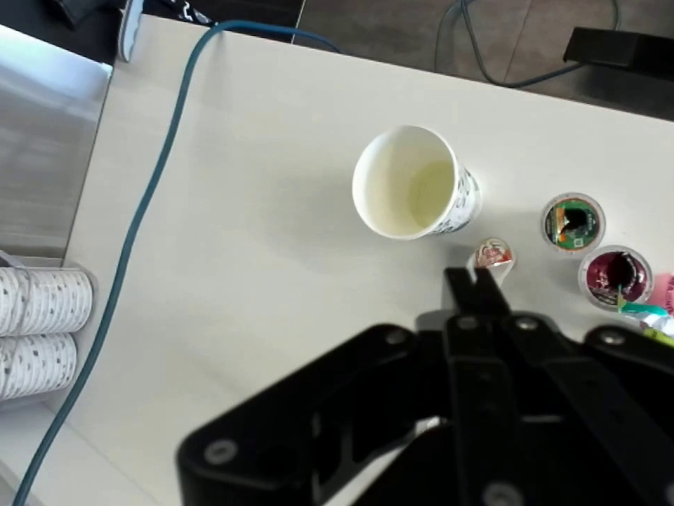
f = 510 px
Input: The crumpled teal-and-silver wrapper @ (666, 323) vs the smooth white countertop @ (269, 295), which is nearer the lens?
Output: The crumpled teal-and-silver wrapper.
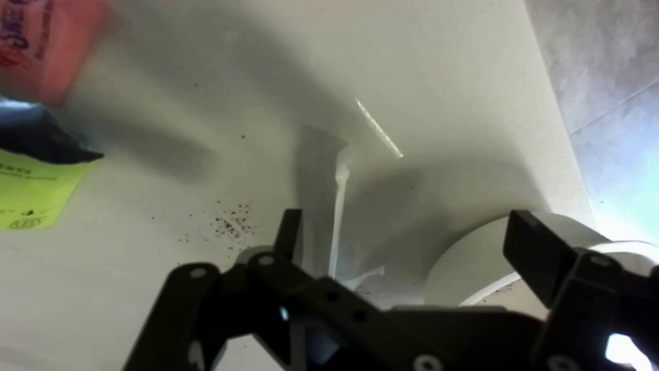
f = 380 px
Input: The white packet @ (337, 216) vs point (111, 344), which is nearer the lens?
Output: The white packet @ (337, 216).
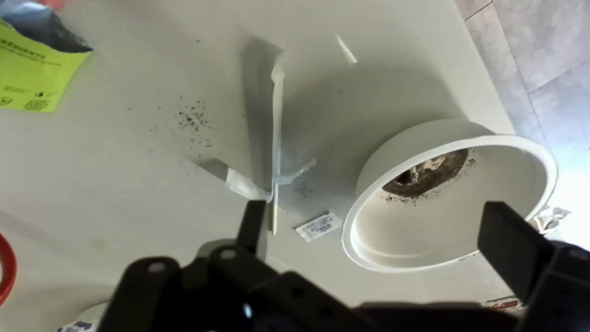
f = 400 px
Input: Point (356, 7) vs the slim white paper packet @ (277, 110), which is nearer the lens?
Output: Point (356, 7).
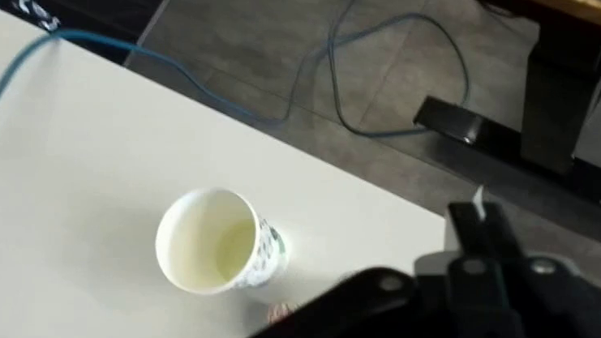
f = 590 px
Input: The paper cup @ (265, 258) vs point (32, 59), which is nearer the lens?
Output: The paper cup @ (265, 258).
